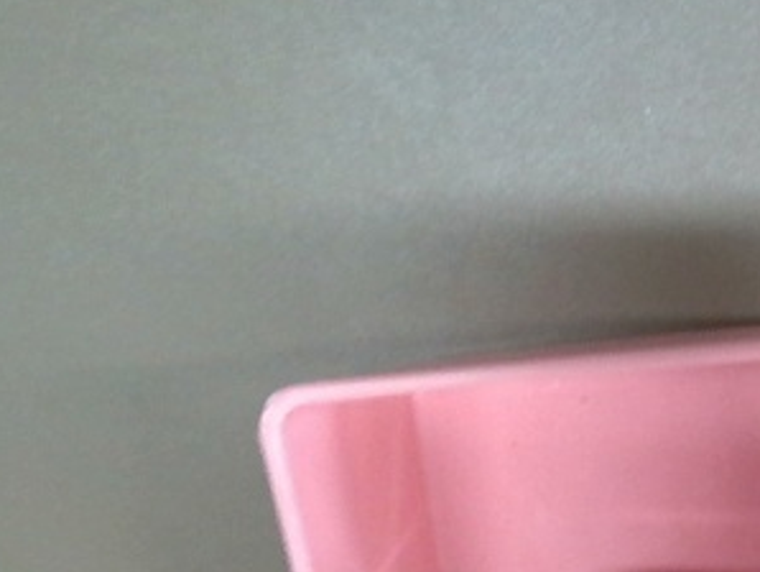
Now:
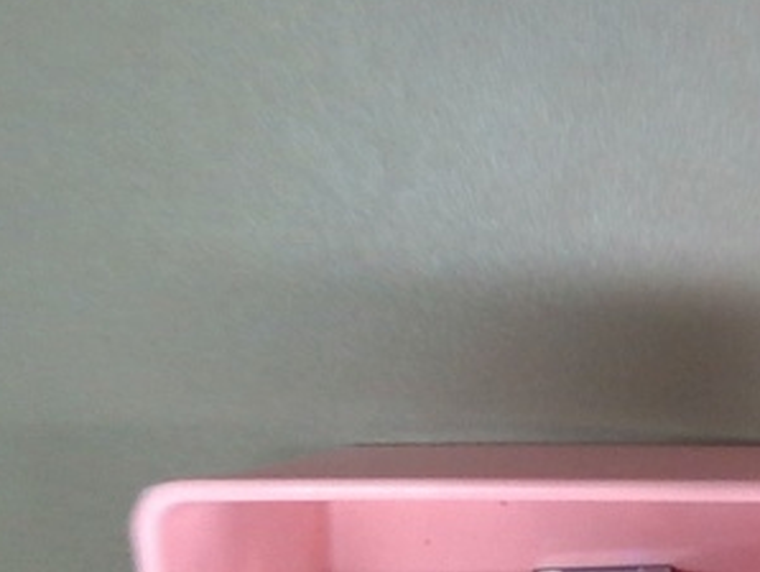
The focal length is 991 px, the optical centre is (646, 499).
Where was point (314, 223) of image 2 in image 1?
[376, 142]
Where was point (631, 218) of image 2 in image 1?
[681, 105]
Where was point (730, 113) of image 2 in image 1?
out of view
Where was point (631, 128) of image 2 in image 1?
[674, 15]
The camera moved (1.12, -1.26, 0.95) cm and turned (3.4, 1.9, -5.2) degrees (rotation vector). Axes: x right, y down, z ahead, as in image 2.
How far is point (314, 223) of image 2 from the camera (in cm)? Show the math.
Same point in image 1: (376, 142)
Lens distortion: small
Corrected for the turn = (376, 142) rotated by (-3.4, -1.9, 5.2) degrees = (377, 180)
Shift in x = 377 - 314 = 63 px
Pixels from centre = 377 - 646 = -269 px
Depth = (focal length * move right - pixels from centre * move ahead) / shift = (991 * 1.12 - (-269) * 0.95) / 63 = (1109.92 - (-255.55)) / 63 = 1365.47 / 63 = 21.7 cm
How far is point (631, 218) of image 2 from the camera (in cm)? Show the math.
Same point in image 1: (681, 105)
Lens distortion: small
Corrected for the turn = (681, 105) rotated by (-3.4, -1.9, 5.2) degrees = (680, 175)
Shift in x = 680 - 631 = 49 px
Pixels from centre = 680 - 646 = 34 px
Depth = (focal length * move right - pixels from centre * move ahead) / shift = (991 * 1.12 - 34 * 0.95) / 49 = (1109.92 - 32.3) / 49 = 1077.62 / 49 = 22.0 cm
